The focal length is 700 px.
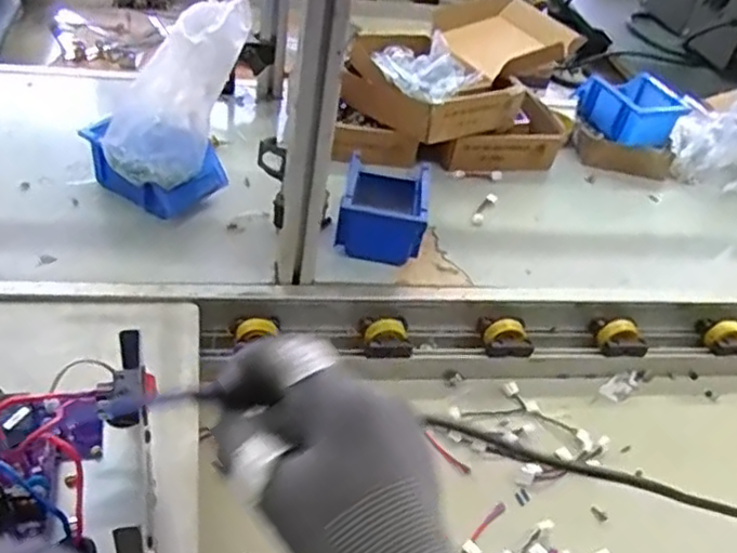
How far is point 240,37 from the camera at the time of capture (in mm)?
803

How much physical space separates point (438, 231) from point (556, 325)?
191 millimetres

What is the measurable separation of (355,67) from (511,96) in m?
0.229

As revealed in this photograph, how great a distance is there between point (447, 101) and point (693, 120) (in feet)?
1.507

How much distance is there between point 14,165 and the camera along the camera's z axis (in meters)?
0.891

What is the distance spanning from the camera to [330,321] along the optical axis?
805 mm

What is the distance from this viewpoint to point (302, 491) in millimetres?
267

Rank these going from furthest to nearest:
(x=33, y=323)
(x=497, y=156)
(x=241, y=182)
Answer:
(x=497, y=156)
(x=241, y=182)
(x=33, y=323)

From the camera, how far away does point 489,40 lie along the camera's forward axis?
44.75 inches

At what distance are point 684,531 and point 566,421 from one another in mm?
162

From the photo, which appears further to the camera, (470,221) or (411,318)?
(470,221)

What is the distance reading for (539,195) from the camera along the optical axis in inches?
40.82

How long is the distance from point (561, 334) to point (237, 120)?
62.2 centimetres

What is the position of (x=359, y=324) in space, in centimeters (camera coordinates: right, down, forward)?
(-1.1, 5.6, 81.3)

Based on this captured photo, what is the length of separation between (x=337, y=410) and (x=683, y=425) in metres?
0.699

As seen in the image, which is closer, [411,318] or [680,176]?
[411,318]

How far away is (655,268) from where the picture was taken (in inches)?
39.18

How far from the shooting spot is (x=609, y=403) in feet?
2.773

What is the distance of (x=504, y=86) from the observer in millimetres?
1030

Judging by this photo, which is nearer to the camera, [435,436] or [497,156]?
[435,436]

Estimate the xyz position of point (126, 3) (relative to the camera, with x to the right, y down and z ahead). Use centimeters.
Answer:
(-51.6, -57.4, 152.0)

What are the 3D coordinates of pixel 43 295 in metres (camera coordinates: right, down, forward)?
(-0.347, 0.021, 0.731)

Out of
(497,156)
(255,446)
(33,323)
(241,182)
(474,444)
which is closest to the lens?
(255,446)
